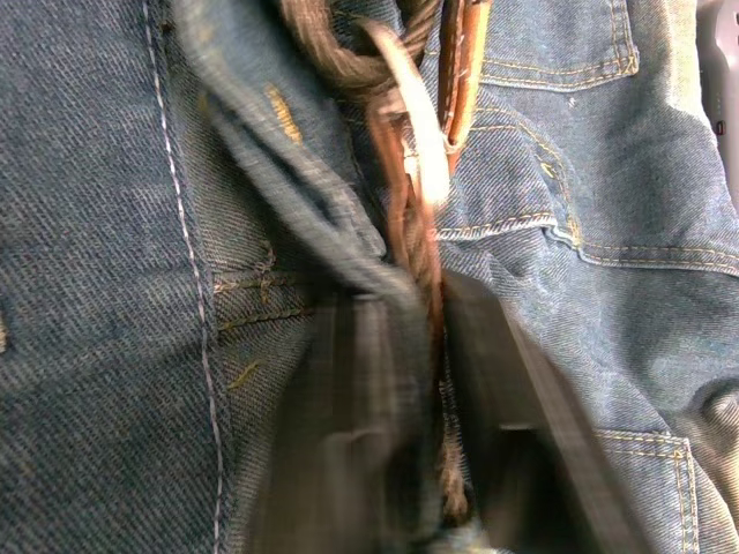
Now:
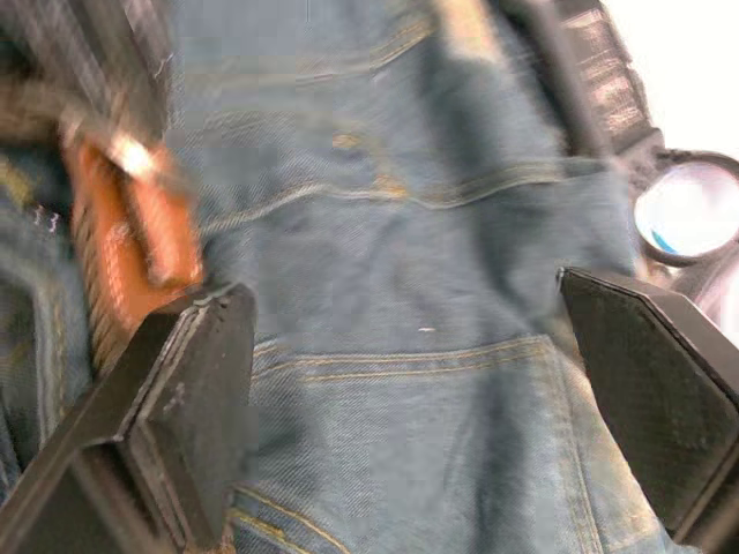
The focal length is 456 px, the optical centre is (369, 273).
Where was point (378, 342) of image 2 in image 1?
hidden
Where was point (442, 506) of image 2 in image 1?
out of view
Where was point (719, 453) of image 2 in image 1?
on the gripper
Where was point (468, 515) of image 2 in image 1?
out of view
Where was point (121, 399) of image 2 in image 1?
on the gripper
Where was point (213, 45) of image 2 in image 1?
hidden
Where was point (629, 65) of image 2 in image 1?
out of view
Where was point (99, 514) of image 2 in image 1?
on the gripper
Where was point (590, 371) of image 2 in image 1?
on the gripper
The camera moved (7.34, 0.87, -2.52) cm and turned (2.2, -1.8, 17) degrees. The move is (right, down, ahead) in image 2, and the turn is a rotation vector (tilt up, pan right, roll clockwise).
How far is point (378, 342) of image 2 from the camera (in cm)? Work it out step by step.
Same point in image 1: hidden, so can't triangulate
Depth by eye ≈ 15.9 cm
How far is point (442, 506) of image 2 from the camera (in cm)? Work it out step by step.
Same point in image 1: out of view, so can't triangulate
Depth by eye ≈ 15.6 cm
